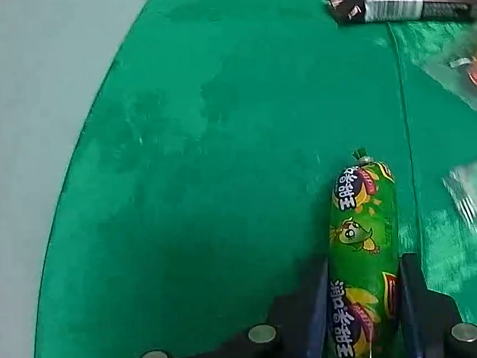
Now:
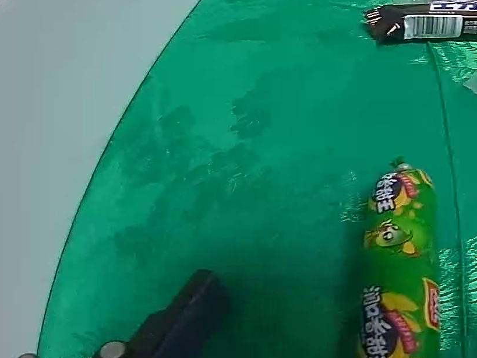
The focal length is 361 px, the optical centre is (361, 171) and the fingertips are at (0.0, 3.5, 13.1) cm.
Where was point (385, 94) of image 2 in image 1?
[347, 76]
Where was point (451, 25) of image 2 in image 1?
[411, 8]
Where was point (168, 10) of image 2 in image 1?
out of view
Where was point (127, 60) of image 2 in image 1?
[96, 46]
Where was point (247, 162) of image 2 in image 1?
[218, 148]
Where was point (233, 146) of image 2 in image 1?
[203, 131]
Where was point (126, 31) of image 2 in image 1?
[95, 17]
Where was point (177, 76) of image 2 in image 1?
[145, 58]
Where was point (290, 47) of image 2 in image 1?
[254, 28]
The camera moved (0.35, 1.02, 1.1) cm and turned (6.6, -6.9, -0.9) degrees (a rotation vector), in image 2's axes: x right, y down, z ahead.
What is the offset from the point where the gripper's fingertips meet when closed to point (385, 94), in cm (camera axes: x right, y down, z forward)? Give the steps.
In image 1: (347, 76)
Lens distortion: small
Corrected for the turn = (347, 76) rotated by (-6.6, 6.9, 0.9) degrees = (392, 119)
Parallax in y = 119 - 94 = 25 px
Pixels from centre = 119 - 171 = -52 px
Depth = (focal length * move down - pixels from centre * move ahead) / parallax = (361 * 1.02 - (-52) * 1.1) / 25 = (368.22 - (-57.2)) / 25 = 425.42 / 25 = 17.0 cm
Right of the camera = (x - centre x) * depth / focal length = (385 - 361) * 17.0 / 361 = 1.1 cm
Down from the camera = (y - centre y) * depth / focal length = (94 - 171) * 17.0 / 361 = -3.6 cm
From the fingertips = (right, down, depth) - fingertips = (1.1, -3.6, 17.0) - (0.0, 3.5, 13.1) = (1.1, -7.1, 3.9) cm
Between the fingers? no
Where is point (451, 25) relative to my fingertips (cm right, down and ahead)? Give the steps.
In image 1: (411, 8)
Lens distortion: too large to triangulate
Estimated depth: about 18.7 cm
Right of the camera: about 5.1 cm
Down from the camera: about -8.2 cm
From the fingertips = (right, down, depth) - fingertips = (5.1, -8.2, 18.7) - (0.0, 3.5, 13.1) = (5.1, -11.7, 5.6) cm
Between the fingers? no
